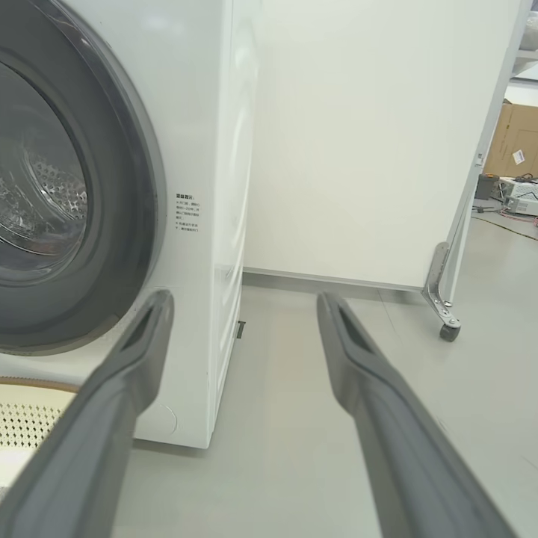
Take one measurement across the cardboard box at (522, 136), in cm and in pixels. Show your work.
Real span: about 43.9 cm
Edges: (511, 176), (532, 106)
Span in the image = sqrt((532 - 511)^2 + (176 - 106)^2) = 73 px
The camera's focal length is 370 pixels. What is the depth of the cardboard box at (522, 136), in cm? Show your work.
Distance from the camera = focal length * real span / span in the image = 370 * 43.9 / 73 = 222.5 cm
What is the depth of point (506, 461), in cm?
62.8
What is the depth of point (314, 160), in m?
0.93
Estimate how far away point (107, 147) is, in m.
0.35
